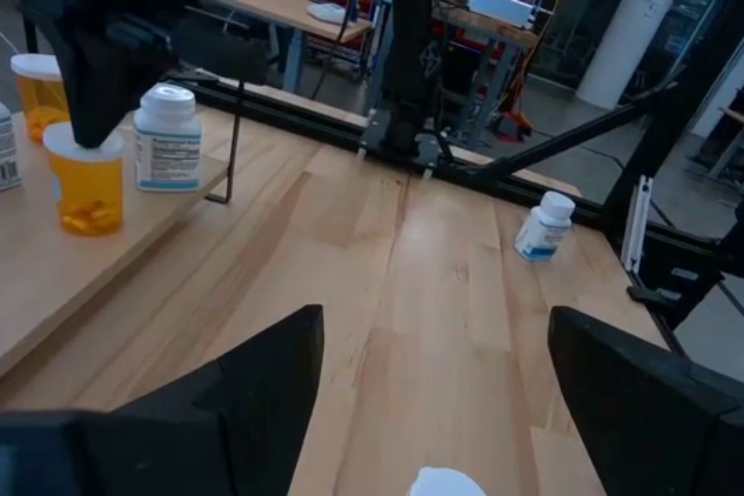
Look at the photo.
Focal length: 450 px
[request] Report the horizontal and vertical correction that brings the gripper in line with the white cap at <35, 66>. Report lengths in meters.
[reply] Left: 0.319 m; up: 0.075 m.
[request] How far does the hand have to reach forward to get level with the white cap at <35, 66>? Report lengths in meters.
[reply] 0.302 m.
